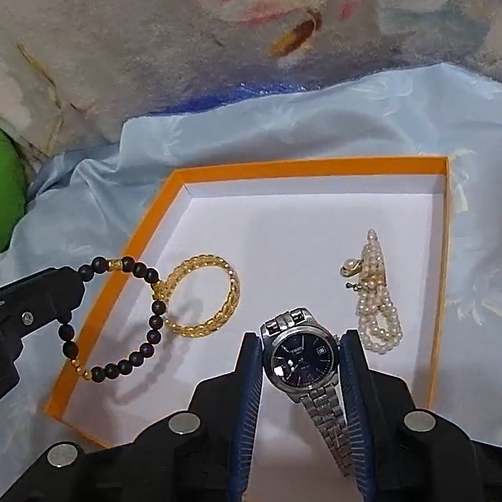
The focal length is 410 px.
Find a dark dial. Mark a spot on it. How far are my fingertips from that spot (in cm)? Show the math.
Where the fingertips would meet: at (304, 358), depth ≈ 12.9 cm
Dark dial: at (304, 357), depth ≈ 11.8 cm
Forward = object depth - fingertip depth = 11.8 - 12.9 = -1.1 cm
Right of the fingertips ≈ 0.0 cm
Down from the fingertips ≈ -0.4 cm
Distance = sqrt(forward^2 + right^2 + down^2) = sqrt((-1.1)^2 + 0.0^2 + (-0.4)^2) = 1.2 cm
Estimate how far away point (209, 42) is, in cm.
31.5
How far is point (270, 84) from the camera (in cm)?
34.0
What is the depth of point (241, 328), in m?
0.233
